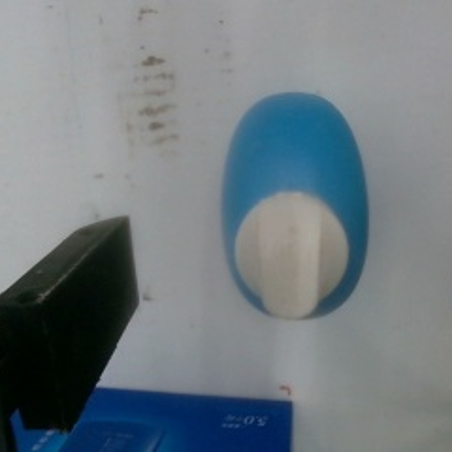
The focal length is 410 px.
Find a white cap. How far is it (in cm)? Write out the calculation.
Pixel: (290, 253)
Opposite edges: (257, 207), (325, 294)
Apparent size = sqrt((325 - 257)^2 + (294 - 207)^2) = 110 px
True size ≈ 3.2 cm
Distance = focal length * true size / apparent size = 410 * 3.2 / 110 = 11.9 cm
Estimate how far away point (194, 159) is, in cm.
30.5
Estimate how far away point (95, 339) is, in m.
0.08
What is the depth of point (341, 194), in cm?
12.7
